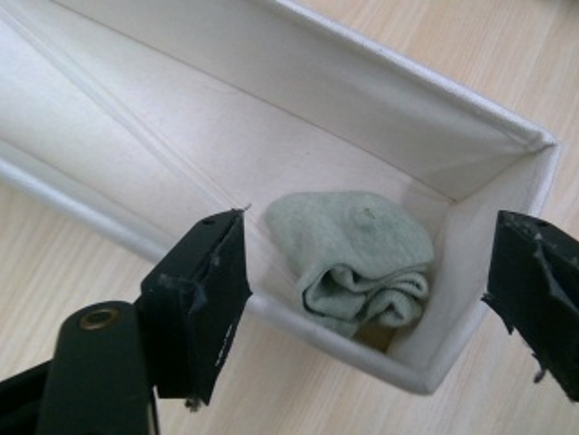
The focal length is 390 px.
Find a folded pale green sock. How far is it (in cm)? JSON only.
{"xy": [353, 258], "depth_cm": 19.7}
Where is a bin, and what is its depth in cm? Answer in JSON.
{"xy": [402, 109], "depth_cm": 16.8}
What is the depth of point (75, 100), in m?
0.242
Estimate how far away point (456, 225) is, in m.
0.207
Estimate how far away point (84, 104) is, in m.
0.242
